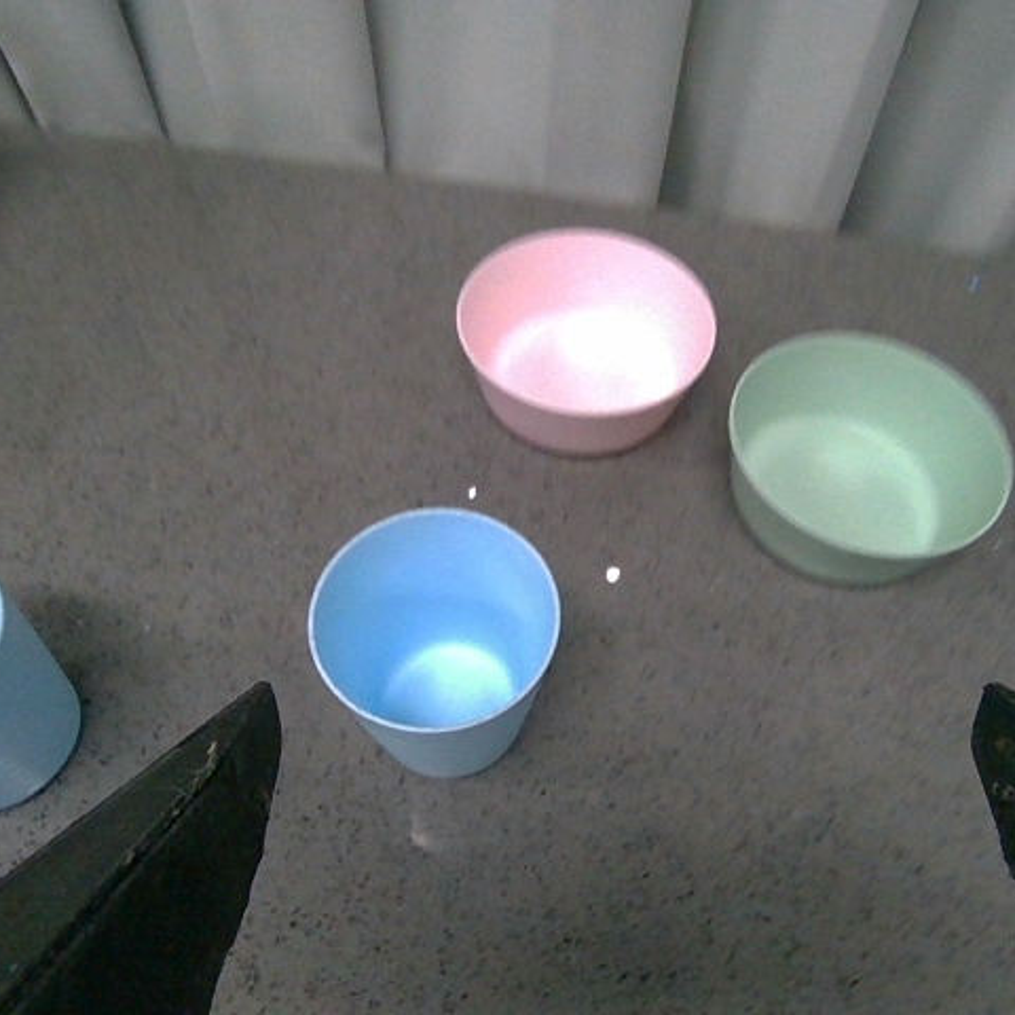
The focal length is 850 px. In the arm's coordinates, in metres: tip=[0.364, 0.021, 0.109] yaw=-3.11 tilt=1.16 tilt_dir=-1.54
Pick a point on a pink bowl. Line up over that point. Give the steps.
Pink bowl: at (586, 326)
Going straight down, the gripper lands at: (559, 978)
Offset right in the image ≈ 0.015 m
Offset up in the image ≈ 0.297 m
Image right, in the arm's axes = (cos(yaw), sin(yaw)) = (cos(-3.11), sin(-3.11)) = (-1.000, -0.032)
Image up, in the arm's axes = (-sin(yaw), cos(yaw)) = (0.032, -1.000)
Move = offset right · image right + offset up · image up = 0.015 · (-1.000, -0.032) + 0.297 · (0.032, -1.000) = (-0.005, -0.297) m
Goal = tip + move = (0.364, 0.021) + (-0.005, -0.297) = (0.359, -0.276) m
Distance to move = √((-0.005)² + (-0.297)²) = 0.297 m
Lined up to begin with (within 0.02 m)? 0.297 ≥ 0.02, so no
